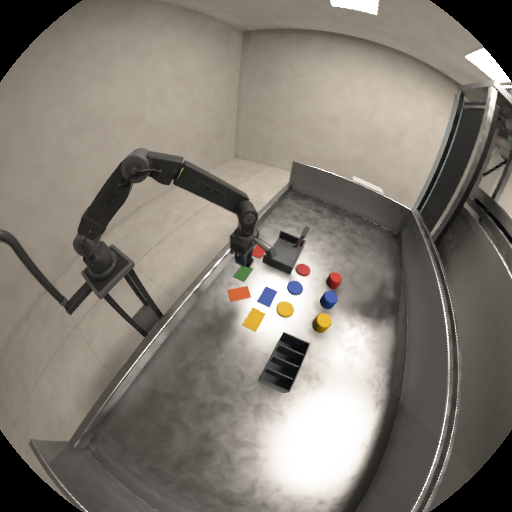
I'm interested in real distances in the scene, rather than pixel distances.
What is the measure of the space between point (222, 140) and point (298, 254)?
140.21 inches

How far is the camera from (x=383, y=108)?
6.364 ft

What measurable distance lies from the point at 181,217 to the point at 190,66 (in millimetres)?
2458

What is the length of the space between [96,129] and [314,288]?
8.515 feet

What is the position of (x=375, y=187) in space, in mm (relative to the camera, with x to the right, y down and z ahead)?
(1682, -964, 2129)

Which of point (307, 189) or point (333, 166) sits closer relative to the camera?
point (307, 189)

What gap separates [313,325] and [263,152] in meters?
3.911

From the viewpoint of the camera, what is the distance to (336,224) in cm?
120.0

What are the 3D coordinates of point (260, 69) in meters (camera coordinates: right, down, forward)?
(0.088, -3.659, 2.349)

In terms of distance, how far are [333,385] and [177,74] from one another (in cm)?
355.4

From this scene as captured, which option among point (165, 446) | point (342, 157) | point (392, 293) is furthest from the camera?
point (342, 157)

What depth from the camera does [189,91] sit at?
1.974 meters

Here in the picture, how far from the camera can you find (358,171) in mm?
2968

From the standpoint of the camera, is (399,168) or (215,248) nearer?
(215,248)

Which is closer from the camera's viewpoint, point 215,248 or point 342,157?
point 215,248

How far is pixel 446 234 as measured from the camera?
3.490 feet

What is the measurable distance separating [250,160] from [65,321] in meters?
4.402

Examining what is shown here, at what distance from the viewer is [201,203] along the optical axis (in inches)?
98.65

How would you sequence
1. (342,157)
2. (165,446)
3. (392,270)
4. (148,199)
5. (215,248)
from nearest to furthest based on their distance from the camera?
(165,446), (392,270), (215,248), (148,199), (342,157)

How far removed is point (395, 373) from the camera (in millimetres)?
526

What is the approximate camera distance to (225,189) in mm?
474

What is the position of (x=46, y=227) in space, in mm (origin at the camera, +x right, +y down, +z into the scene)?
(-2284, -311, 1077)

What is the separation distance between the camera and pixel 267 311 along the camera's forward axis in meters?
0.725
